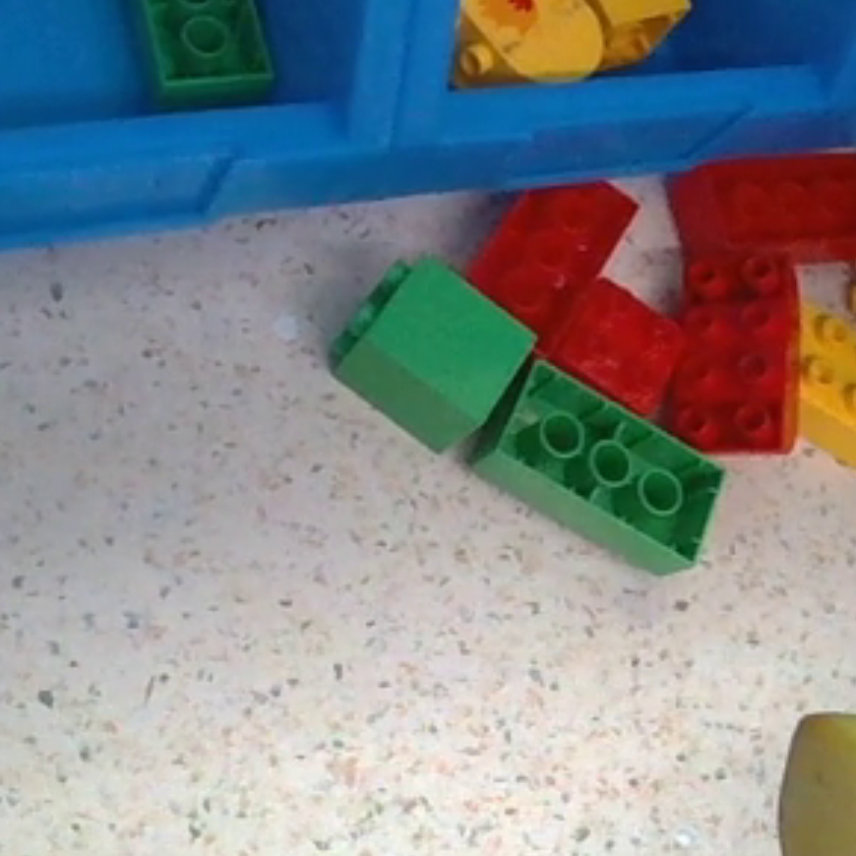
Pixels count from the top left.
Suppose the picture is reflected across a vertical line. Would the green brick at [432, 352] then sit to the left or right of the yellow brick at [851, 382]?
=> Right.
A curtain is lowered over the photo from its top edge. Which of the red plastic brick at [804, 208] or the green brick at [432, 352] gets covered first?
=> The red plastic brick.
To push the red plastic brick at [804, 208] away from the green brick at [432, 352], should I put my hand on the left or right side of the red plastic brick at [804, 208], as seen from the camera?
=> Left.
